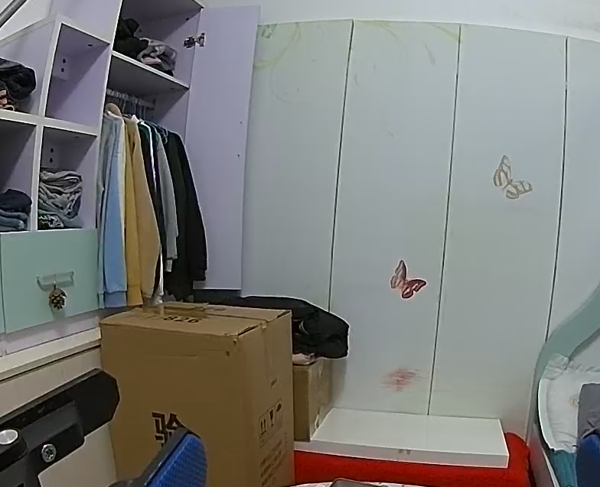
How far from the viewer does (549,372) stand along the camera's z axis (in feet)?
4.672

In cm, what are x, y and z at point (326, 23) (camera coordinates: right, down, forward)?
(7.0, -86.0, 170.8)

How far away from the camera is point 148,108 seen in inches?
71.50

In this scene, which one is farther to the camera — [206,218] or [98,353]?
[206,218]

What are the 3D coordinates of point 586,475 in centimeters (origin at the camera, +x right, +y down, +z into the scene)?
(6.7, 5.5, 8.8)

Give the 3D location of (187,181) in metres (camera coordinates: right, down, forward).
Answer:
(-0.404, -0.223, 1.647)

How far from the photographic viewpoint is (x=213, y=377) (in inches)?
41.61

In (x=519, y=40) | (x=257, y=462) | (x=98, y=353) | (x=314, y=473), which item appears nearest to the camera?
(x=257, y=462)

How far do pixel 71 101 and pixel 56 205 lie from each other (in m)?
0.369

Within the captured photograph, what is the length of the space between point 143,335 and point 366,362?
34.40 inches

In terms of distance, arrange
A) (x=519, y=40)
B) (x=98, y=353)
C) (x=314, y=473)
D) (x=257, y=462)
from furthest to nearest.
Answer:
1. (x=519, y=40)
2. (x=314, y=473)
3. (x=98, y=353)
4. (x=257, y=462)

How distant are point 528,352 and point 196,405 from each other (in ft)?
3.732

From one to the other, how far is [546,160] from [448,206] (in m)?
0.387

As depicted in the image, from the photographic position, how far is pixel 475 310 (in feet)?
5.108

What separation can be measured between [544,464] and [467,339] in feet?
1.728

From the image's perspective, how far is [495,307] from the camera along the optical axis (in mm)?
1534

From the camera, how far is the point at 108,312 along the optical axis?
1345mm

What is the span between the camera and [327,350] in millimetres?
1503

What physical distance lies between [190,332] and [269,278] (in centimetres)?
73.2

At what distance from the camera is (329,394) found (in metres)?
1.683

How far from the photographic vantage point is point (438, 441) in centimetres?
138.1

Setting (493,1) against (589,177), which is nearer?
(589,177)

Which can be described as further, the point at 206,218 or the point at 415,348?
the point at 206,218
